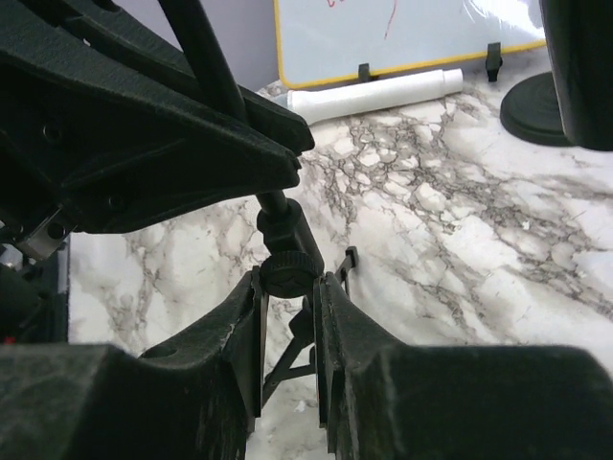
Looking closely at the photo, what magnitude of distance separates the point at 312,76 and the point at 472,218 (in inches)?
12.44

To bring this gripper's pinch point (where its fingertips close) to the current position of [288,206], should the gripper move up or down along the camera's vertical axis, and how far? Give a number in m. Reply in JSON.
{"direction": "up", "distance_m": 0.029}

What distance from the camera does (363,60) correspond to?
483 mm

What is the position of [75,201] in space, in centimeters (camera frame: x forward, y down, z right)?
(12.9, -1.1, -8.1)

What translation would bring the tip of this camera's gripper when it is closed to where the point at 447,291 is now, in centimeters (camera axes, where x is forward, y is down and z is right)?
(13.2, 2.5, 10.9)

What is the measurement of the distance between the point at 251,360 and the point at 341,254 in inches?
9.02

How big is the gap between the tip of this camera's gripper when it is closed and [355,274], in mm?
173

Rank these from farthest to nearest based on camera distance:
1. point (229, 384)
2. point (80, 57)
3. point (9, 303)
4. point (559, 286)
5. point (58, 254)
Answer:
point (58, 254) > point (9, 303) > point (559, 286) > point (80, 57) > point (229, 384)

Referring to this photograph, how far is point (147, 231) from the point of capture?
0.44m

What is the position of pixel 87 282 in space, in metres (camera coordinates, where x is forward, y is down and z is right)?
(0.415, 0.055, -0.248)

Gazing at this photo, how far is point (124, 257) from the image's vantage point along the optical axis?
42.5cm

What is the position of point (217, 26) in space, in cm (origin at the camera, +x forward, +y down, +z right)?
(57.8, -32.0, -14.2)

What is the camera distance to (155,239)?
42.9 cm

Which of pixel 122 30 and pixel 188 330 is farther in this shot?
pixel 122 30

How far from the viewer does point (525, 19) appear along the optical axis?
1.307 feet

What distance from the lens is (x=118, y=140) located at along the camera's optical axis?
120mm

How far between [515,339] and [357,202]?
18.4cm

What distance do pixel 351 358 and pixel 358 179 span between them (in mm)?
338

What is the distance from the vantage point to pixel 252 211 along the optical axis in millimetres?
411

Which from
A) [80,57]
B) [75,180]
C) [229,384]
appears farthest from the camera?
[75,180]

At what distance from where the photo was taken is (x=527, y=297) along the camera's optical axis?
0.851 feet

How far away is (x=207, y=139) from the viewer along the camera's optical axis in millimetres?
113

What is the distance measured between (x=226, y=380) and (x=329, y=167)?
1.184ft

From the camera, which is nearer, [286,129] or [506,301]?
[286,129]

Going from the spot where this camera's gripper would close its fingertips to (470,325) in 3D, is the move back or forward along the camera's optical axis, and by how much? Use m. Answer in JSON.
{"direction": "forward", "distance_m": 0.109}

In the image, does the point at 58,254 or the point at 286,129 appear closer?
the point at 286,129

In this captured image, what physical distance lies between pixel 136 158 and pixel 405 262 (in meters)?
0.24
